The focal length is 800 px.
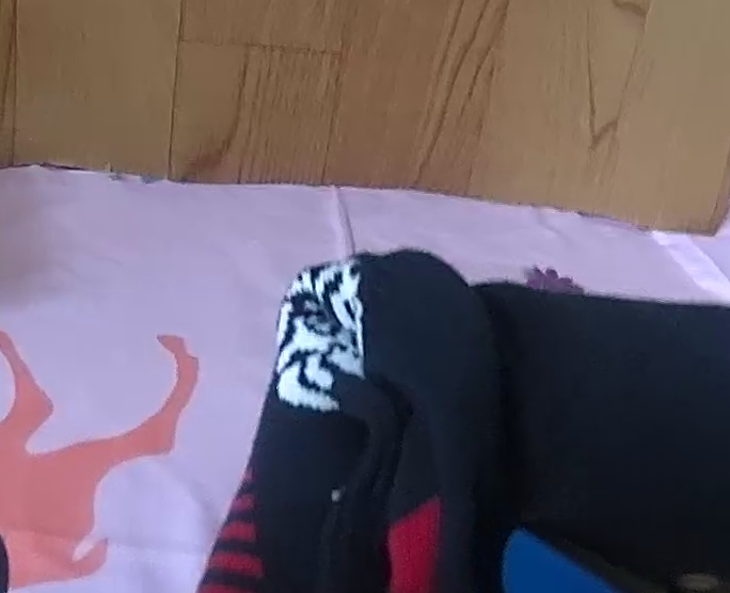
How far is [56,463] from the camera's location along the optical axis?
0.736 feet

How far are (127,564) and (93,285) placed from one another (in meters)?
0.141

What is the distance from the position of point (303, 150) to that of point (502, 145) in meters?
0.115

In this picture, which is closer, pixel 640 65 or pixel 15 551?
pixel 15 551

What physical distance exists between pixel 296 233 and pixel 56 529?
208 mm

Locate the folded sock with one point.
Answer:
[621,425]

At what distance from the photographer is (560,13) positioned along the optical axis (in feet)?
1.359

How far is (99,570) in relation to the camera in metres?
0.196

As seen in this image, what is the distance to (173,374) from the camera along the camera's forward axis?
0.890 ft

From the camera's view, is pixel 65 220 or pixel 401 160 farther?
pixel 401 160

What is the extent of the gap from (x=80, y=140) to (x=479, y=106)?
0.219m

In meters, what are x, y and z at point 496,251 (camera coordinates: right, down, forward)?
(0.069, -0.024, 0.410)

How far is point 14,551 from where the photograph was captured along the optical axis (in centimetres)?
19.4

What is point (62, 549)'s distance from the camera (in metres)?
0.198

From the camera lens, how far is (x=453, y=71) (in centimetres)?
42.3

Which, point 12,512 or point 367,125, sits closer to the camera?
point 12,512

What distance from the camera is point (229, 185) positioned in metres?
0.421

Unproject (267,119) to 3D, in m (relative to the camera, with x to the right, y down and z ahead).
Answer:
(-0.051, -0.095, 0.416)
